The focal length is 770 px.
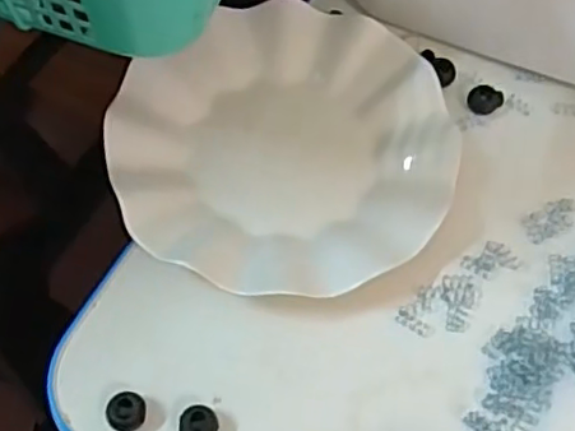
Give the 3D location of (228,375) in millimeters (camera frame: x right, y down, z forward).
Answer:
(-28, 76, 367)

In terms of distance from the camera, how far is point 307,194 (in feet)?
1.375

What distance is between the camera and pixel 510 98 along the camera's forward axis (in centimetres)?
46.3

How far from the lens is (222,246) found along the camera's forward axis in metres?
0.388

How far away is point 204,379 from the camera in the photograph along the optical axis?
365 millimetres

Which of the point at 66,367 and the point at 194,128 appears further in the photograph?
the point at 194,128

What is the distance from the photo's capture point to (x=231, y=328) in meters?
0.377

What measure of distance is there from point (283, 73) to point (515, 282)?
176 millimetres

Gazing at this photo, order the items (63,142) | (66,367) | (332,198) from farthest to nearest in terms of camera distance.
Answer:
(63,142), (332,198), (66,367)

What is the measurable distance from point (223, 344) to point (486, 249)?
0.148 meters

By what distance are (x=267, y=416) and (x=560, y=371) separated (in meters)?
0.142

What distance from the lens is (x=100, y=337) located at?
0.370 meters

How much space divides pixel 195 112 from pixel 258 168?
0.048 metres

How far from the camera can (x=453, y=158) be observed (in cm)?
41.7

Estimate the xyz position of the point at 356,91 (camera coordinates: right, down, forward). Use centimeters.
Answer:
(4.0, -7.2, 44.5)

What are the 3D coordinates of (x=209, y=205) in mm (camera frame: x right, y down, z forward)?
(-41, -5, 405)

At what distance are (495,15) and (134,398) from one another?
0.934 feet

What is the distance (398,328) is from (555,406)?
0.081 metres

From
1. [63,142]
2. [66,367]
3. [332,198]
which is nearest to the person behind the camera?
[66,367]

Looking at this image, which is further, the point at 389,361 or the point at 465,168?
the point at 465,168

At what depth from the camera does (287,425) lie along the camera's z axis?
0.359 m

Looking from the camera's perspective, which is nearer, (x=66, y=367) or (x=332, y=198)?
(x=66, y=367)

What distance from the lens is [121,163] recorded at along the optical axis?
0.399 m
